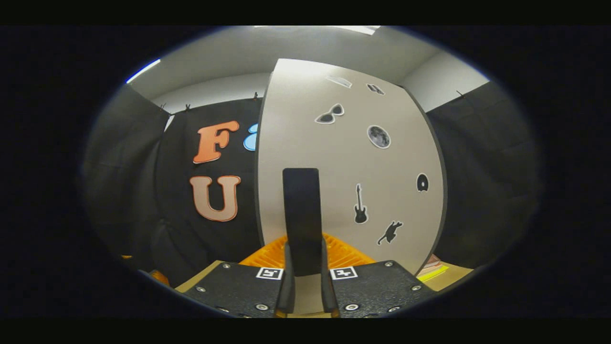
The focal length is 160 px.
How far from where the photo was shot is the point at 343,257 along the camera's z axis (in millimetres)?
87

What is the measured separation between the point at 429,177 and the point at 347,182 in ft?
0.556

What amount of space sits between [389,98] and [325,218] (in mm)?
274

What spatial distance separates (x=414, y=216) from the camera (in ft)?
0.592

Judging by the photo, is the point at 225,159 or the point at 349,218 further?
the point at 225,159

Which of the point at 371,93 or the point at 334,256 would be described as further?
the point at 371,93

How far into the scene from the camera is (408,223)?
177mm

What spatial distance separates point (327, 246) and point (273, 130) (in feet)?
0.490

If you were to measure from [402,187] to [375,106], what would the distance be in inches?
6.12

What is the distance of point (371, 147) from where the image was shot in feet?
0.621

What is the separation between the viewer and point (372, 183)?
178 mm

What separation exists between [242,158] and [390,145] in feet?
2.288

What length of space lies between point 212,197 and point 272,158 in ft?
2.286

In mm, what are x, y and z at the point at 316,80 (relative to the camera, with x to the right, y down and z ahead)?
(16, -178, 205)

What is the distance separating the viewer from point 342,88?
0.210m

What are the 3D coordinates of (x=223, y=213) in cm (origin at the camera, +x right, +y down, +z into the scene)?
(-42.2, 21.8, 66.2)

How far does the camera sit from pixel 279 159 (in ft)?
0.525

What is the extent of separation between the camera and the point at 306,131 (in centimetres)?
17.4

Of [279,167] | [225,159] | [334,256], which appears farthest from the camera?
[225,159]

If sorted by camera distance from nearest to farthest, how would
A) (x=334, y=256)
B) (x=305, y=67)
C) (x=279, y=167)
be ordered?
(x=334, y=256) → (x=279, y=167) → (x=305, y=67)

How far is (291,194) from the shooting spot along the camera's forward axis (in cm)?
12.5

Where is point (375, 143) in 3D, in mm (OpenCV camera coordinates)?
(98, -52, 193)

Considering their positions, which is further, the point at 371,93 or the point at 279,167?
the point at 371,93
